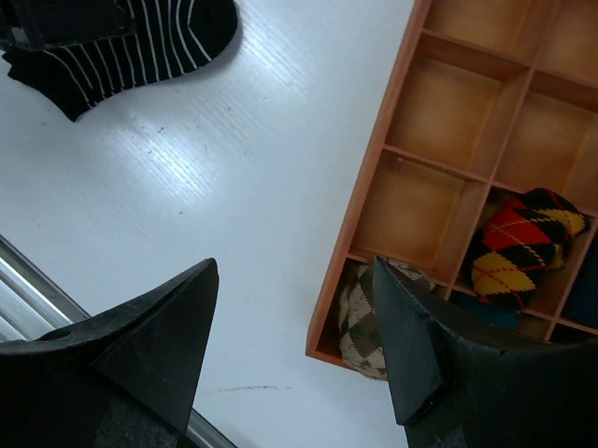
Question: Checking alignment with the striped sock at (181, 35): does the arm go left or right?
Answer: left

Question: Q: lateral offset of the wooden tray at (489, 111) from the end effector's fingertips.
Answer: right: 0.16 m

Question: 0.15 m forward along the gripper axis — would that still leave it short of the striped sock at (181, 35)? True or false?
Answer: true

